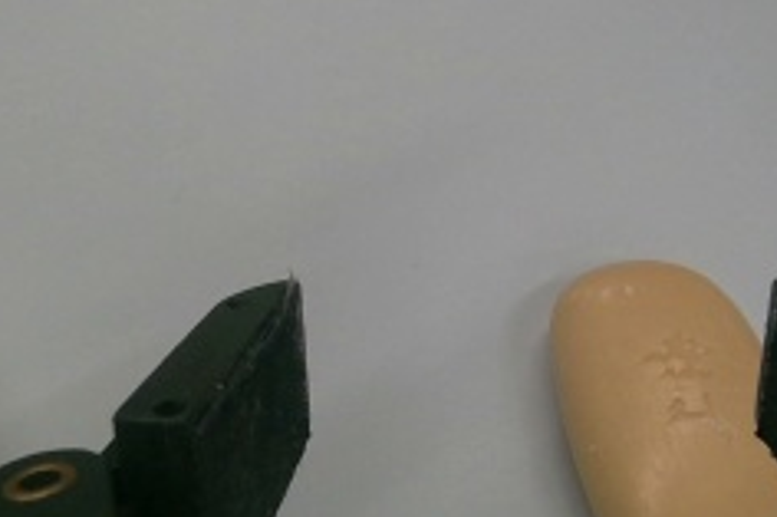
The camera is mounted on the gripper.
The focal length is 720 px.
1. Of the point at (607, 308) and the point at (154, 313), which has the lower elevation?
The point at (154, 313).
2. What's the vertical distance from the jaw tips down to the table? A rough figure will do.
Approximately 8 cm.
